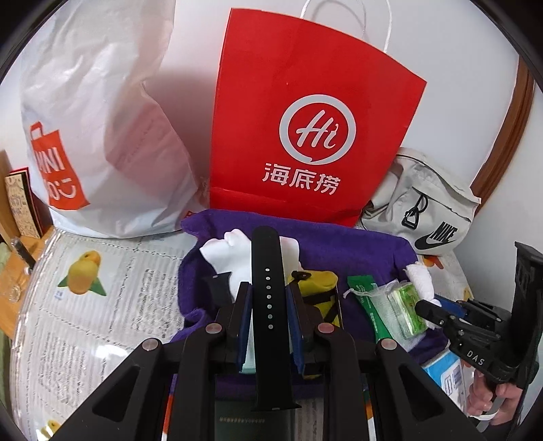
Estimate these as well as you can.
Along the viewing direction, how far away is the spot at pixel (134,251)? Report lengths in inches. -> 8.8
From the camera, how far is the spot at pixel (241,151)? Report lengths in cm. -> 21.9
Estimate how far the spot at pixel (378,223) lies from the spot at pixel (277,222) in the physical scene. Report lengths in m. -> 0.190
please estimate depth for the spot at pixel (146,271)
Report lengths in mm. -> 214
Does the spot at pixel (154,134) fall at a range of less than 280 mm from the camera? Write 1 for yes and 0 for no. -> 1
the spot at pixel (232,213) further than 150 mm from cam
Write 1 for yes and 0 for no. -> 1
